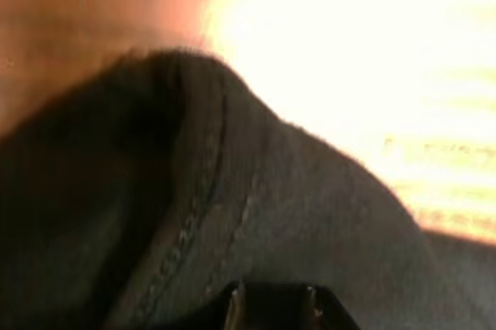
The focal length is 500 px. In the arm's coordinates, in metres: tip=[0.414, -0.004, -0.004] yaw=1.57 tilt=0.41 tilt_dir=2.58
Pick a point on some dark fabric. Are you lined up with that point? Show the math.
Dark fabric: at (152, 195)
Where the gripper would land: (262, 289)
Offset right in the picture ≈ -0.021 m
Offset up in the picture ≈ 0.021 m
Picture right, in the arm's axes = (cos(yaw), sin(yaw)) = (cos(1.57), sin(1.57)) = (0.001, 1.000)
Picture up, in the arm's axes = (-sin(yaw), cos(yaw)) = (-1.000, 0.001)
Move = offset right × picture right + offset up × picture up = -0.021 × (0.001, 1.000) + 0.021 × (-1.000, 0.001) = (-0.021, -0.021) m
Target = tip + move = (0.414, -0.004) + (-0.021, -0.021) = (0.393, -0.025) m
Length of the move = √((-0.021)² + (-0.021)²) = 0.030 m
Lined up (within 0.02 m)? 0.030 ≥ 0.02, so no
